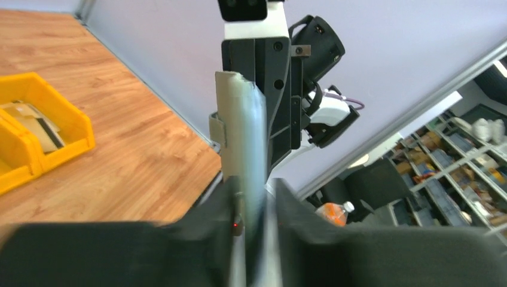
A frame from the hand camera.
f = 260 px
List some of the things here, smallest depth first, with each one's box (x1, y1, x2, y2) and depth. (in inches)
- yellow plastic bin: [0, 109, 42, 195]; 17.3 in
- yellow plastic bin: [0, 72, 95, 173]; 21.3 in
- black office chair: [320, 159, 411, 223]; 100.0 in
- brown cardboard box: [449, 167, 474, 188]; 172.5 in
- metal storage shelf: [402, 116, 507, 229]; 185.1 in
- brown cardboard box: [408, 147, 429, 164]; 210.9 in
- brown cardboard box: [420, 132, 442, 151]; 211.4 in

